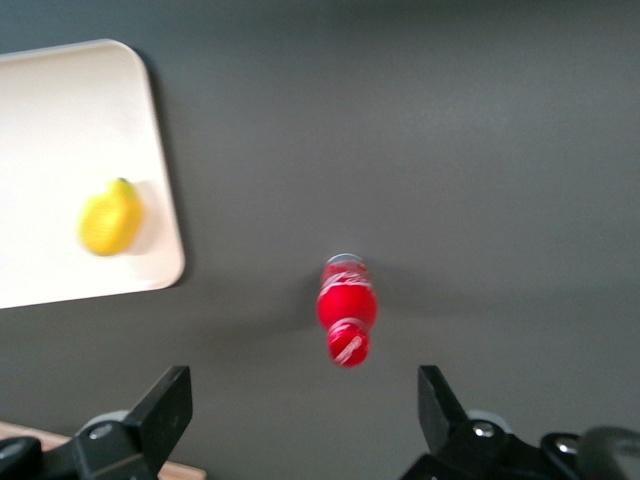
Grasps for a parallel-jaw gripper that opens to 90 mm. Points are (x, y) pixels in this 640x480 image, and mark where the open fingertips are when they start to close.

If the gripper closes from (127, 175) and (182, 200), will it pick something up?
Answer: No

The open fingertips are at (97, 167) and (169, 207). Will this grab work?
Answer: No

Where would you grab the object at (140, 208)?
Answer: [[75, 206], [157, 232]]

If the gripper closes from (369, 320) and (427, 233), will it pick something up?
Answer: No

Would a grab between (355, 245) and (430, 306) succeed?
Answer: No

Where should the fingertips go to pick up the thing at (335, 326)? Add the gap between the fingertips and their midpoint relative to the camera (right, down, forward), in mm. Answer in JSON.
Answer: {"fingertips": [[316, 368], [377, 289]], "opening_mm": 77, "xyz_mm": [16, 66, 287]}

